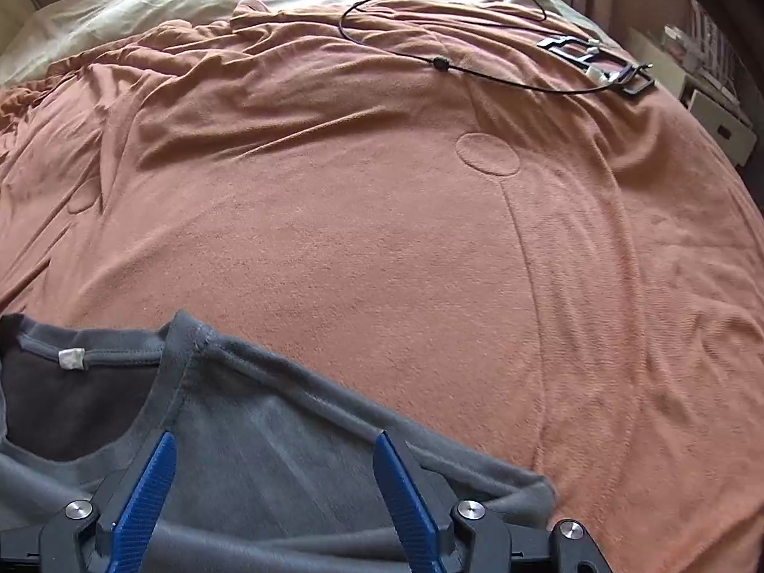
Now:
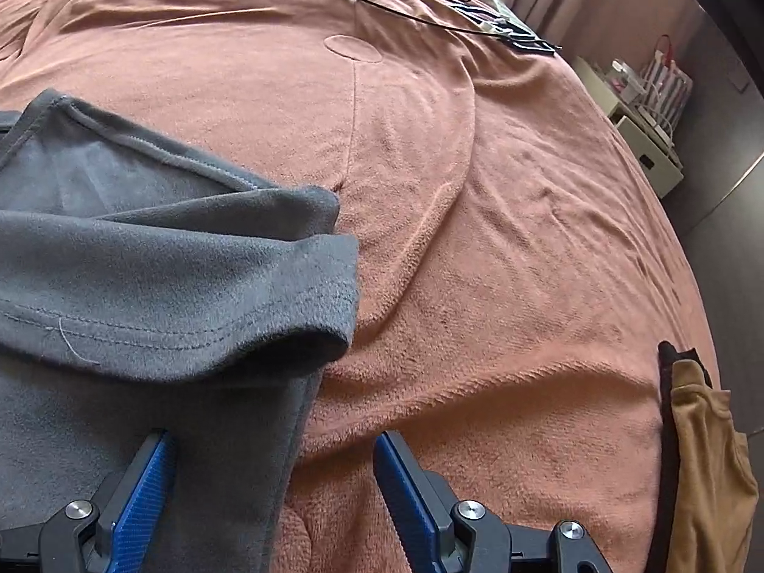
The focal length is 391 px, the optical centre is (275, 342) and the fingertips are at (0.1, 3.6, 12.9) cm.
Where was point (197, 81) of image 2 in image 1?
[354, 269]
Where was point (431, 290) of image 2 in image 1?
[611, 527]
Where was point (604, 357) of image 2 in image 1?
[729, 510]
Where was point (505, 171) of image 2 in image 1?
[667, 314]
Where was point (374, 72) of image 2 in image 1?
[524, 195]
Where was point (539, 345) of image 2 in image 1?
[681, 538]
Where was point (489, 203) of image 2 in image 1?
[660, 383]
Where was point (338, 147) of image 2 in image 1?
[531, 362]
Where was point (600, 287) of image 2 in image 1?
[737, 421]
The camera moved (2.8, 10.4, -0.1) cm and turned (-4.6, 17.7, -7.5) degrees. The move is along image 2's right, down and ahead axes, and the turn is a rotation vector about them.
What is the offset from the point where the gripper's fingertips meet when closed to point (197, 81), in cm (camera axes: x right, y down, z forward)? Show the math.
Match in image 1: (354, 269)
Lens distortion: too large to triangulate
Depth ~ 20.4 cm
Right of the camera ~ -5.0 cm
Down from the camera ~ -16.6 cm
From the fingertips = (right, down, depth) - fingertips = (-5.0, -16.6, 20.4) - (0.1, 3.6, 12.9) = (-5.1, -20.2, 7.5) cm
Is that point where the fingertips would close? no
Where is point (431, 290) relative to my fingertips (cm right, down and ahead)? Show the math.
Match in image 1: (611, 527)
Lens distortion: too large to triangulate
Depth ~ 15.9 cm
Right of the camera ~ 6.8 cm
Down from the camera ~ -2.3 cm
From the fingertips = (right, down, depth) - fingertips = (6.8, -2.3, 15.9) - (0.1, 3.6, 12.9) = (6.7, -5.9, 3.0) cm
Is that point where the fingertips would close? no
